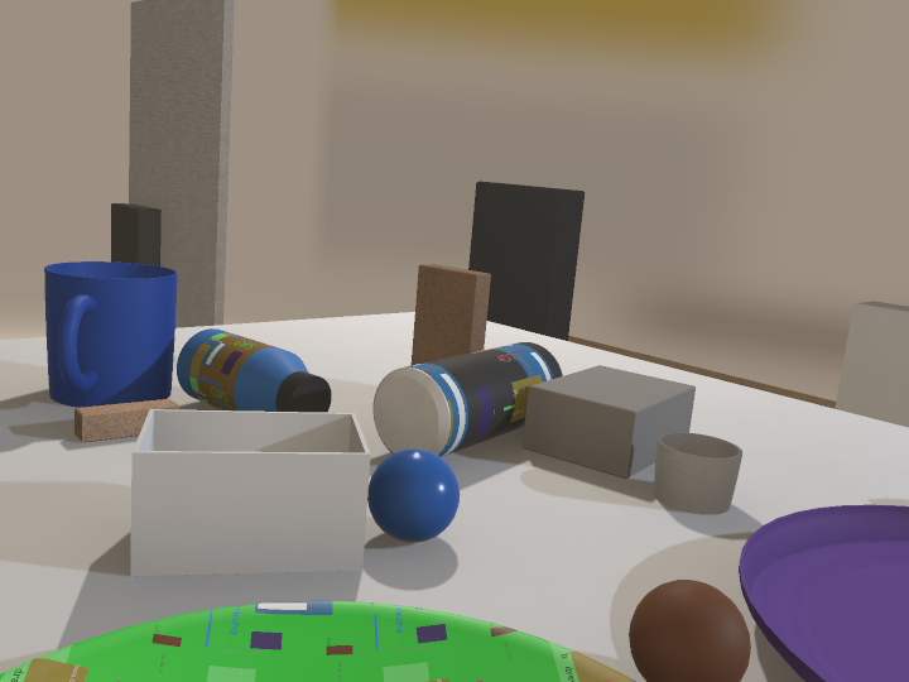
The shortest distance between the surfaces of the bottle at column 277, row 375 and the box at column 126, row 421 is 24 millimetres.
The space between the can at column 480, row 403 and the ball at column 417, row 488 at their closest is 62 millimetres.
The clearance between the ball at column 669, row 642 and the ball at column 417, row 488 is 99 millimetres.
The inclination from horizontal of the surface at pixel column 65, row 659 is 23°.
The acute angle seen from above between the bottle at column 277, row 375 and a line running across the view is 41°.
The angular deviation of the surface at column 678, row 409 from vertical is 0°.
